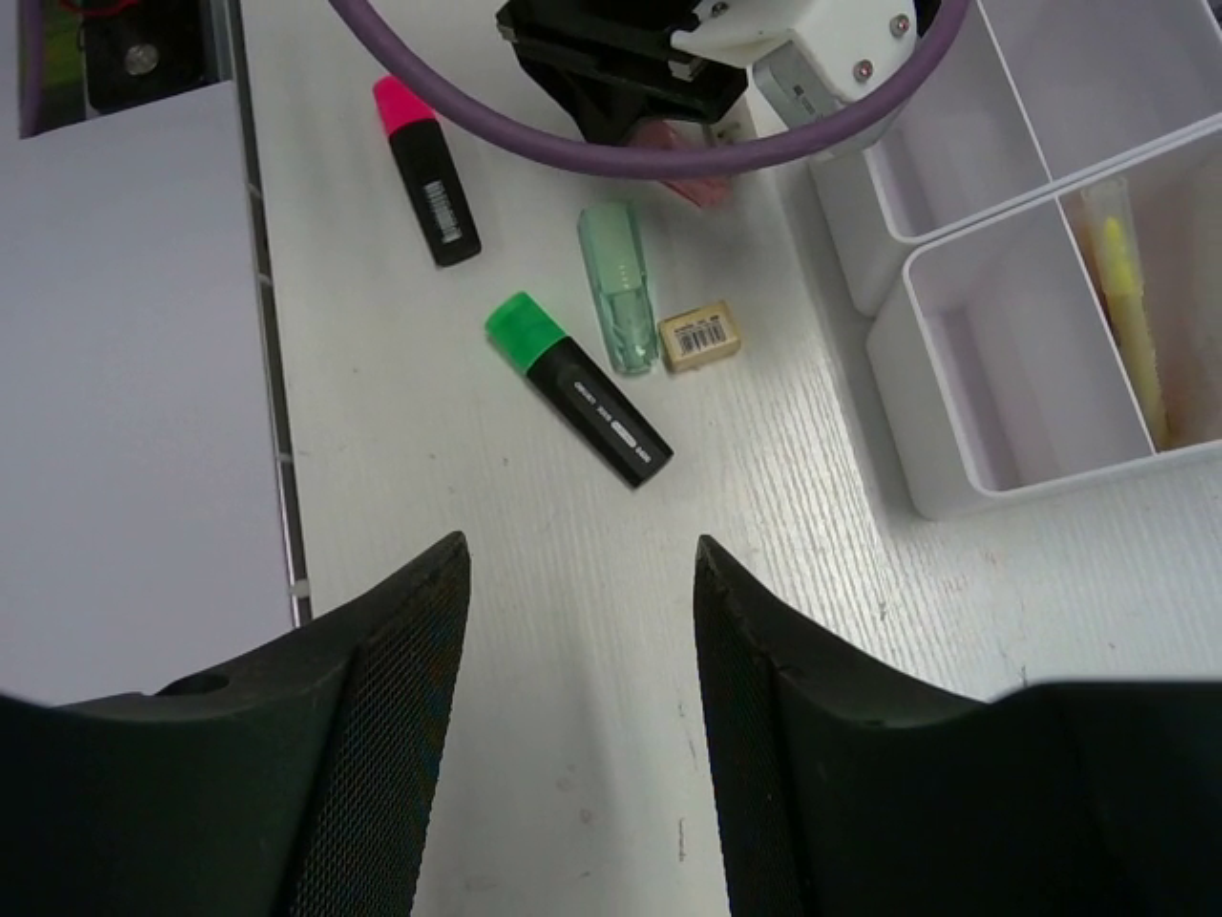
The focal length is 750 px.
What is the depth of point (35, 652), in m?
0.351
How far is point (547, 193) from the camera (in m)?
0.371
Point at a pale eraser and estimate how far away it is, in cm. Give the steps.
Pixel: (701, 335)
Edges: (664, 349), (737, 325)
Size in pixels = sqrt((737 - 664)^2 + (349 - 325)^2) = 77 px
True size ≈ 3.4 cm
Depth = focal length * true size / size in pixels = 750 * 3.4 / 77 = 33.1 cm
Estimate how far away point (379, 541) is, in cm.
34.4
